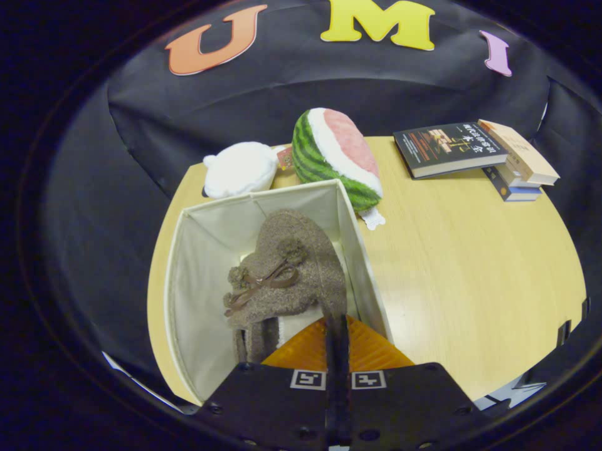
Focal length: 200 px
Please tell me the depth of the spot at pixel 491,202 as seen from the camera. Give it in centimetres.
31 centimetres
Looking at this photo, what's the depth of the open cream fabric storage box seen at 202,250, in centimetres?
24 centimetres
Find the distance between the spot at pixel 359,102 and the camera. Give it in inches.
19 inches
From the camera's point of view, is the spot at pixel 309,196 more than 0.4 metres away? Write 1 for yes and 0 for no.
0
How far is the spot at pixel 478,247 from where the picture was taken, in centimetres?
26 centimetres
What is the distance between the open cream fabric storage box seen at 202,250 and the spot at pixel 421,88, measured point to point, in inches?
29 inches
